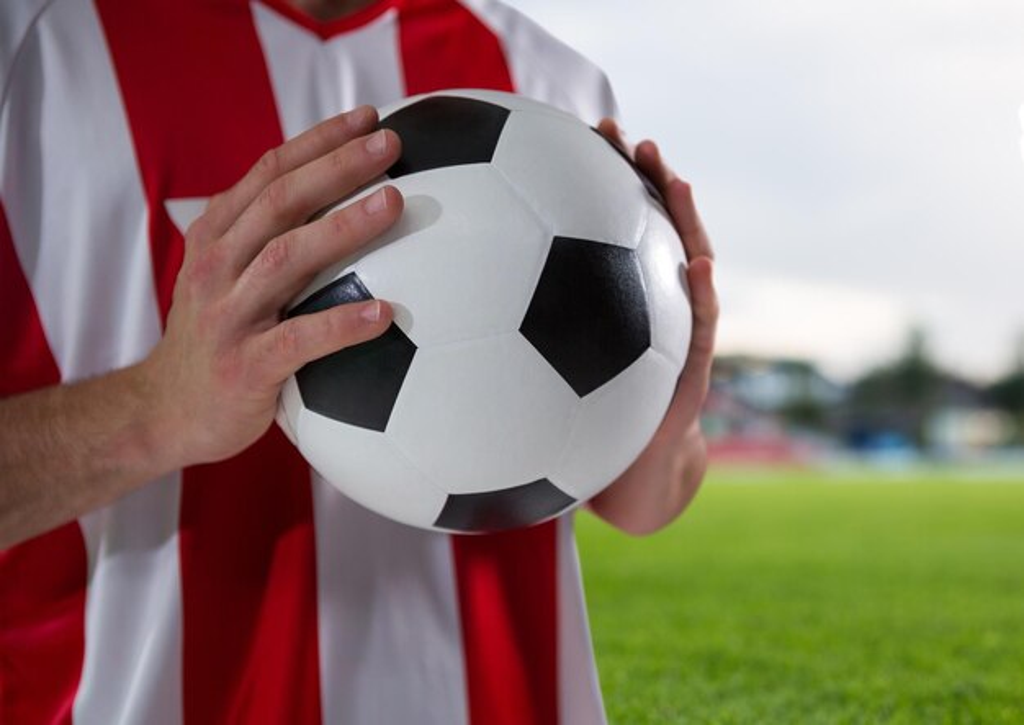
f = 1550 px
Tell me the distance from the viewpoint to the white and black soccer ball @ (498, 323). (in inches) 30 inches
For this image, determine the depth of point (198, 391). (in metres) 0.74 metres
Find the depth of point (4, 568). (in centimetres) 84 centimetres
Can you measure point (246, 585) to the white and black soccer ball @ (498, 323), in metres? 0.25 metres
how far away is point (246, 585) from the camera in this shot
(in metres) 0.88 metres
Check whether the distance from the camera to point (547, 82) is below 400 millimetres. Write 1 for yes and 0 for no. 0
